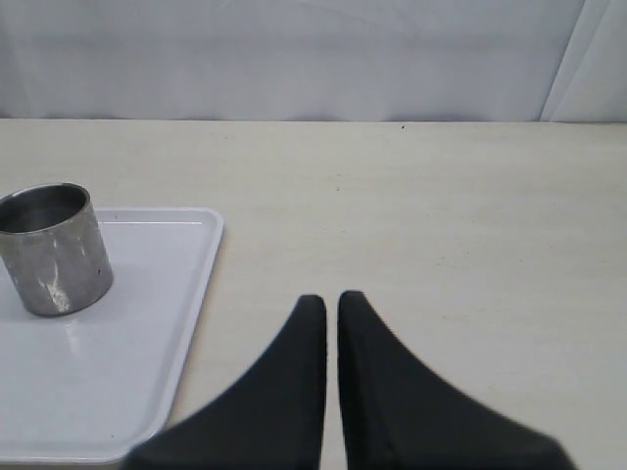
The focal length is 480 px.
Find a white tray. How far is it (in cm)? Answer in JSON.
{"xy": [148, 334], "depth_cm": 36.3}
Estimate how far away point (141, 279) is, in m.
0.412
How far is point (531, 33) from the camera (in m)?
0.630
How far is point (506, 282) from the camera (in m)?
0.416
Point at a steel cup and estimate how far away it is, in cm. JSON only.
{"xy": [54, 250], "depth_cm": 35.3}
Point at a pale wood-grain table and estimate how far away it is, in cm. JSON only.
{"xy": [441, 196], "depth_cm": 53.4}
